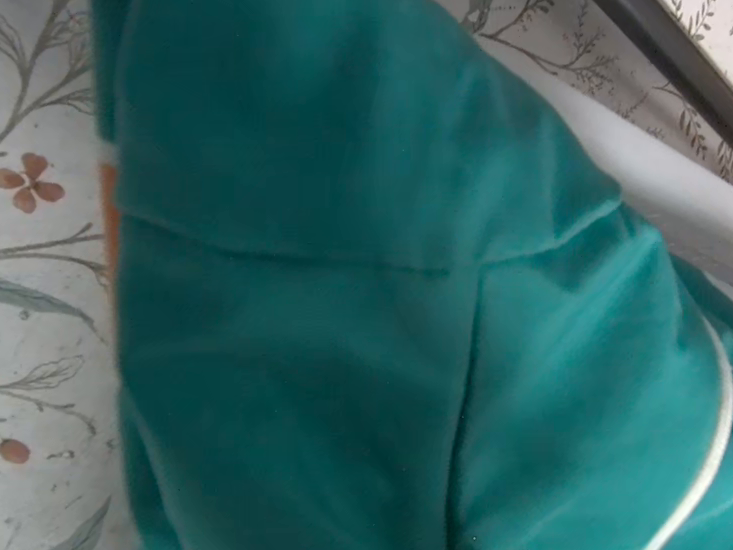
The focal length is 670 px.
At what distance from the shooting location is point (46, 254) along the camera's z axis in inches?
8.10

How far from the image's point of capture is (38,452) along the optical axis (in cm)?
21.3

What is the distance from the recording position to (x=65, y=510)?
0.22 metres

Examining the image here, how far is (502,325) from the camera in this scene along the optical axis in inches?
4.20

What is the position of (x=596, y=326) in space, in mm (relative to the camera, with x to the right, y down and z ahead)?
(41, 8, 112)

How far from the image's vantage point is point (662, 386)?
116 millimetres

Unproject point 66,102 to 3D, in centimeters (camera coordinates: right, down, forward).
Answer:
(-7.5, -4.2, 20.2)

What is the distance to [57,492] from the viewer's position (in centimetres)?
21.7

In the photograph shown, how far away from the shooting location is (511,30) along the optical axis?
26.9cm

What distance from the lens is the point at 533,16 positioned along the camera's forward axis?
27.4 cm

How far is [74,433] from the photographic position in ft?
0.71

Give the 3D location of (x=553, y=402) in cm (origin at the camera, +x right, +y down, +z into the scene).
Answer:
(3.2, 2.0, 11.0)
